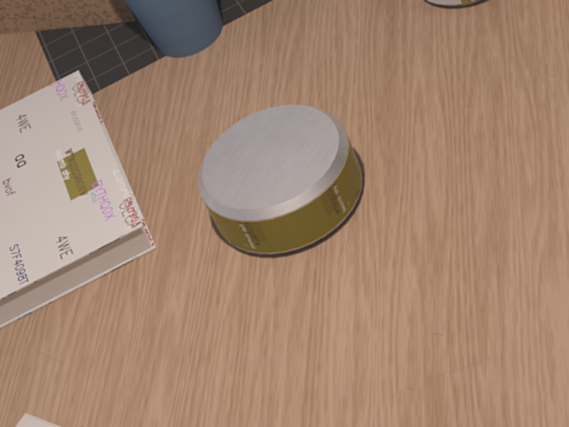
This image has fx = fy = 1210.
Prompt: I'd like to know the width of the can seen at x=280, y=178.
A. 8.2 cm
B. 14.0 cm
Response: A

